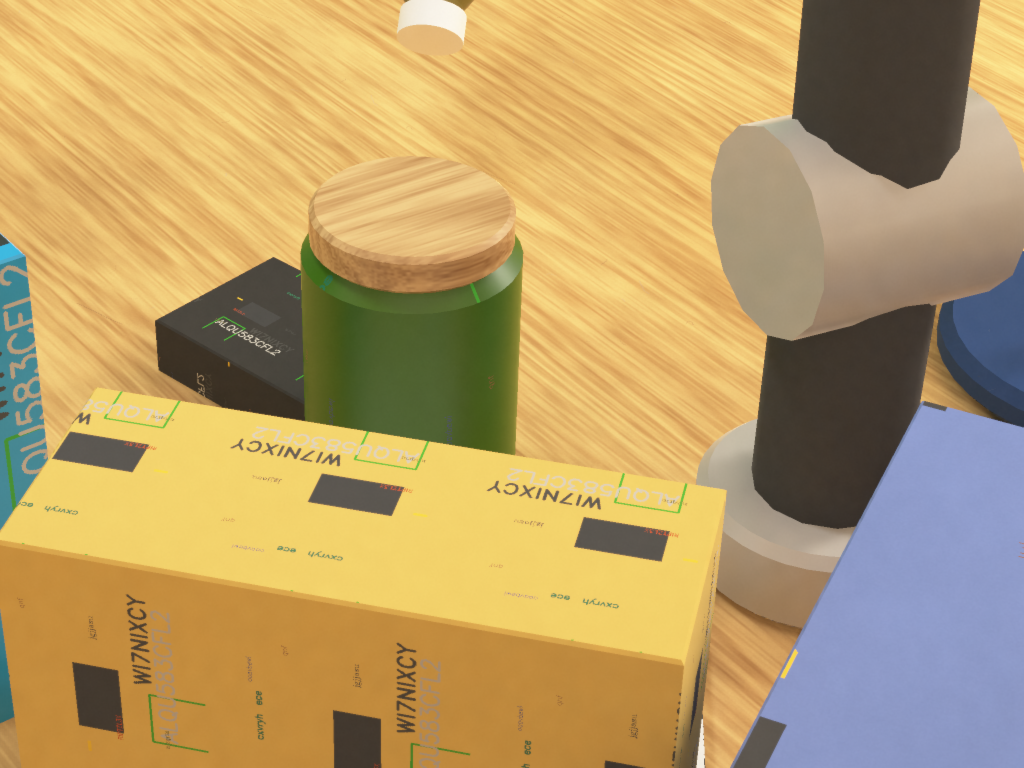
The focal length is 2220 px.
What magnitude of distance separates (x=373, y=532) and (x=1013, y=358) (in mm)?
497

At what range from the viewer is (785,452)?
0.788m

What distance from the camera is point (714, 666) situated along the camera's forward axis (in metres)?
0.787

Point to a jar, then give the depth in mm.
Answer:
(413, 303), 766 mm

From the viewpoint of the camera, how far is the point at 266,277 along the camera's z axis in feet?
3.073

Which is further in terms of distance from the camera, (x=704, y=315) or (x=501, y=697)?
(x=704, y=315)

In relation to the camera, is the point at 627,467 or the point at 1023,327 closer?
the point at 627,467

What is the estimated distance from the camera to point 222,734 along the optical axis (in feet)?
1.627

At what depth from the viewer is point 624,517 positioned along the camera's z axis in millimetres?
492

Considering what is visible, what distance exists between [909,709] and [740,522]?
0.332m

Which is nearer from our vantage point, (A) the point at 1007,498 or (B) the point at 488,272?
(A) the point at 1007,498

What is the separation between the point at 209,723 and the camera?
0.495 m

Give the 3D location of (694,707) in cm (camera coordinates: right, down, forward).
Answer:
(4.2, 7.4, 50.8)

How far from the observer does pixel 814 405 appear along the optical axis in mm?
769

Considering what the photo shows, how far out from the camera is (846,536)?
793 millimetres

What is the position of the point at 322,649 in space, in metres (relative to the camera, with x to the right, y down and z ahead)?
(-0.040, 0.057, 0.474)

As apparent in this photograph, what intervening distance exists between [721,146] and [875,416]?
0.355 ft

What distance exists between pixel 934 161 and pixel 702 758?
0.687 feet
